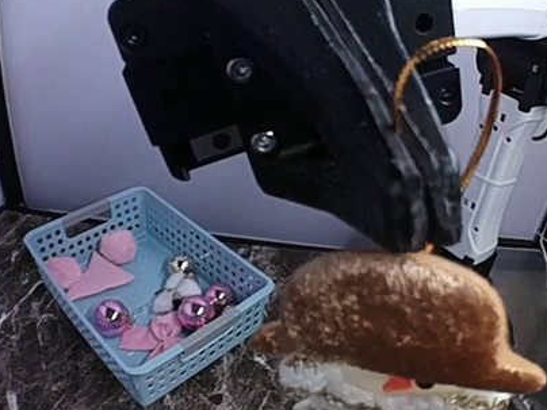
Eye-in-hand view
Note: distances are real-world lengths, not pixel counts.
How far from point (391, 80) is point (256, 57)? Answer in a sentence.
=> In the real scene, point (256, 57) and point (391, 80) are separated by 3.2 cm, point to point.
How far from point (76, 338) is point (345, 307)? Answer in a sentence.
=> In the real scene, point (345, 307) and point (76, 338) are separated by 56.0 cm, point to point.
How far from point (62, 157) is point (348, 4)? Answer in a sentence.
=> In the real scene, point (348, 4) and point (62, 157) are separated by 80.8 cm, point to point.
